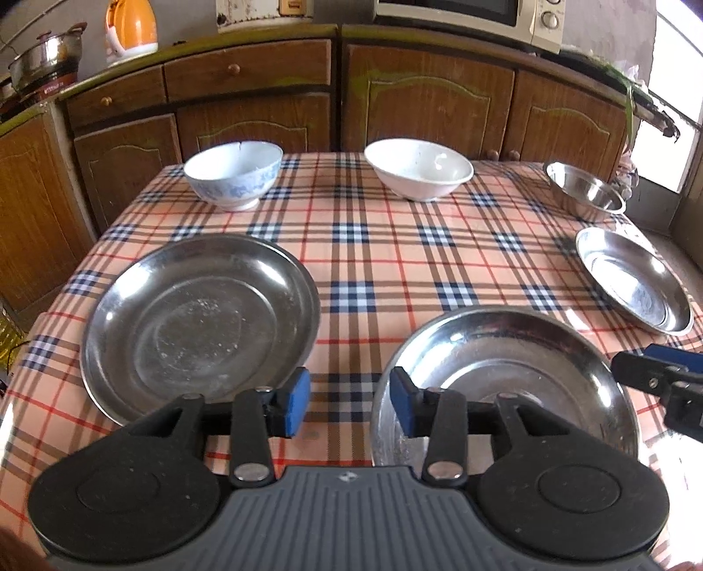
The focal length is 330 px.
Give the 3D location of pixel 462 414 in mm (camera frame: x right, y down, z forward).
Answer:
(30, 31, 82)

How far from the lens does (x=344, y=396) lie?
23.5 cm

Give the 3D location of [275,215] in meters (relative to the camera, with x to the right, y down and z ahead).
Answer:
(-0.096, -0.108, 0.401)

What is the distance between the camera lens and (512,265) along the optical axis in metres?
0.352

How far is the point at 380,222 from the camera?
1.294 ft

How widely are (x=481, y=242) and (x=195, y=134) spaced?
2.251ft

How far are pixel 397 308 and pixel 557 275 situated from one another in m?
0.219

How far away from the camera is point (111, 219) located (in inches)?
31.34

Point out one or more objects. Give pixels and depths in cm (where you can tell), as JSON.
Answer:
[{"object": "plain white bowl", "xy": [417, 174]}, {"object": "wider steel plate", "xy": [200, 320], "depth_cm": 27.8}, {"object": "worktop", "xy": [374, 245], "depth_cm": 36.1}, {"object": "blue-patterned bowl", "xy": [233, 176]}]

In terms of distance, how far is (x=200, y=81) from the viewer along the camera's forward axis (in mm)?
544

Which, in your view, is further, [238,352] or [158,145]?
[158,145]

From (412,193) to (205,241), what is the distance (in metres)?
0.266

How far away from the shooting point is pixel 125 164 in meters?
0.675

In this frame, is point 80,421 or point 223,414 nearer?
point 223,414

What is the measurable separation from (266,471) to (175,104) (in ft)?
2.683

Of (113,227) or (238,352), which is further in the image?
(113,227)

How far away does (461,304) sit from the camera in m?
0.300

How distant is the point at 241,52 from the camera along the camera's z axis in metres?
0.506
